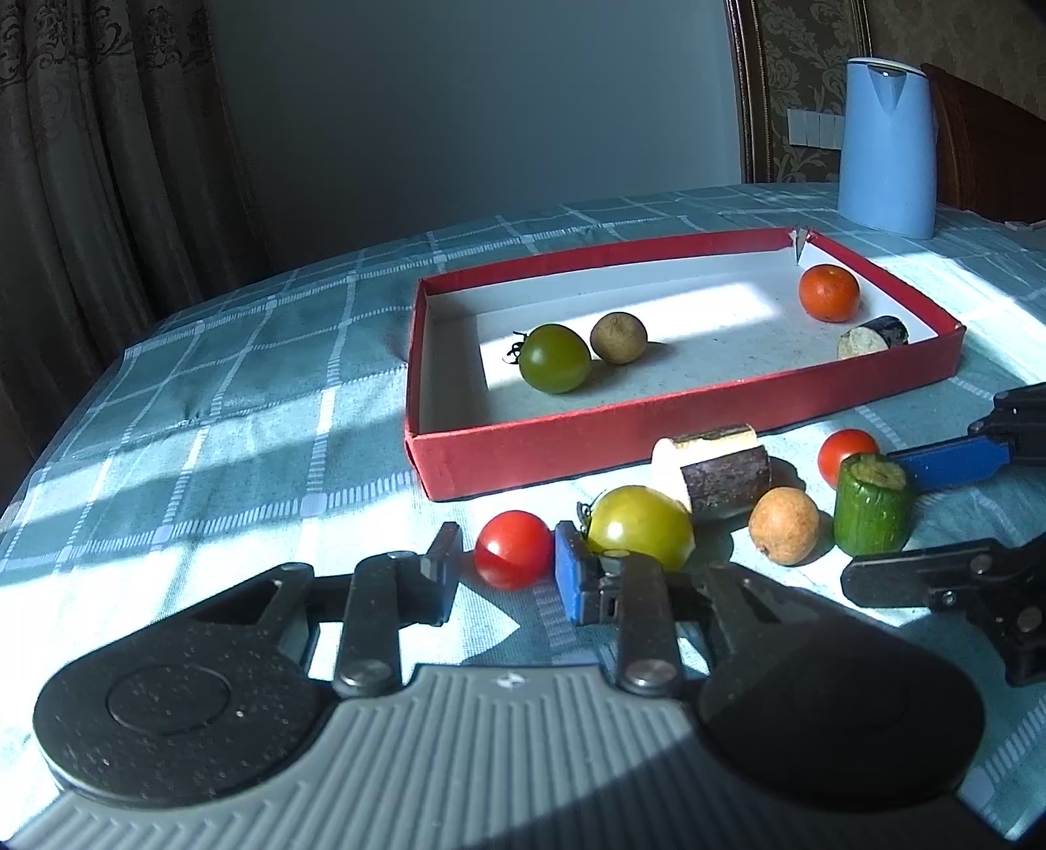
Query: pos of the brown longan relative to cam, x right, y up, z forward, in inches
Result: (2.2, 1.6, 9.8)
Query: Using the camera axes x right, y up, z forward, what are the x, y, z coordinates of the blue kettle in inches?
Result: (18.4, 13.2, 15.6)
